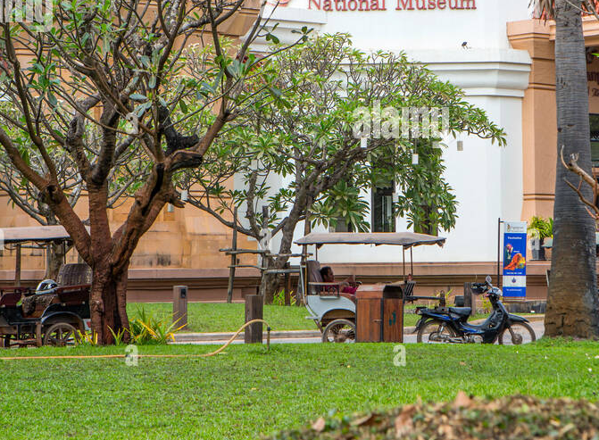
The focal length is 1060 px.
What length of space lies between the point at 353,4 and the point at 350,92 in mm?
7162

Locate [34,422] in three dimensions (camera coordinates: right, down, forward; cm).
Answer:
(-226, 173, 945)

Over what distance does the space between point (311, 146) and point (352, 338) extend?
7375 mm

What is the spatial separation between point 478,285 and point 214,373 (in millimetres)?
7941

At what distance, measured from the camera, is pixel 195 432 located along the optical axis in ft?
28.5

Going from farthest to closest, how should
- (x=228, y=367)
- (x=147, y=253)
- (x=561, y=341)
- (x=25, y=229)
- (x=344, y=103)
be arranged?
(x=147, y=253), (x=344, y=103), (x=25, y=229), (x=561, y=341), (x=228, y=367)

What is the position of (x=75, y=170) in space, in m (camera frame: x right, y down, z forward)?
(-5.01, -1.12, 24.31)

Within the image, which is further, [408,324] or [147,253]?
[147,253]

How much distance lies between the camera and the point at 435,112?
79.1 feet

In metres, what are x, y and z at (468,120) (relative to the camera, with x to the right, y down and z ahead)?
(4.08, -2.42, 25.29)

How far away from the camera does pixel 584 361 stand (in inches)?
516

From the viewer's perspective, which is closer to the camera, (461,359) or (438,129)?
(461,359)

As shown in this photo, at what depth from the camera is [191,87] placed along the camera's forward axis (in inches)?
540

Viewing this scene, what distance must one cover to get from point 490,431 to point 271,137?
57.7 feet

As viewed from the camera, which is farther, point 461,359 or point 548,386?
point 461,359

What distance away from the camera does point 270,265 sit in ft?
84.0

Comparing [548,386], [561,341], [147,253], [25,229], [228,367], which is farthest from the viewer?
[147,253]

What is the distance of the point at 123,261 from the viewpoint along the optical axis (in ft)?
52.3

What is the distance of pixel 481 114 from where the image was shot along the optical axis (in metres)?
25.6

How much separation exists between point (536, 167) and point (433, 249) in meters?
4.02

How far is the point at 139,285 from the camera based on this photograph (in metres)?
26.4

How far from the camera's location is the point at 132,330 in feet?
54.5

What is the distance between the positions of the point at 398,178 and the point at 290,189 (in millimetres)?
2865
